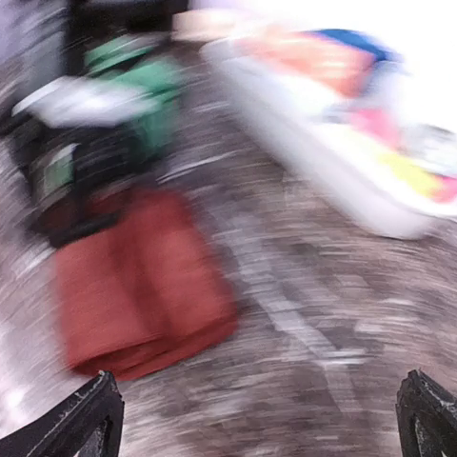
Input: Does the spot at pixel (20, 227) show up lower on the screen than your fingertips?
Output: No.
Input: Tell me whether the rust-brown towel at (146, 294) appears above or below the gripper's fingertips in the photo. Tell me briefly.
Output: The rust-brown towel at (146, 294) appears above the gripper's fingertips in the photo.
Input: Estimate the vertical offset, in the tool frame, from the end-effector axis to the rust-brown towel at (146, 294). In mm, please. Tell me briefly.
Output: Move the gripper 53 millimeters down.
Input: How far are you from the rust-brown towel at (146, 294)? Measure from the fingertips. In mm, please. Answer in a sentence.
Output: The separation between the fingertips and the rust-brown towel at (146, 294) measures 156 millimeters.
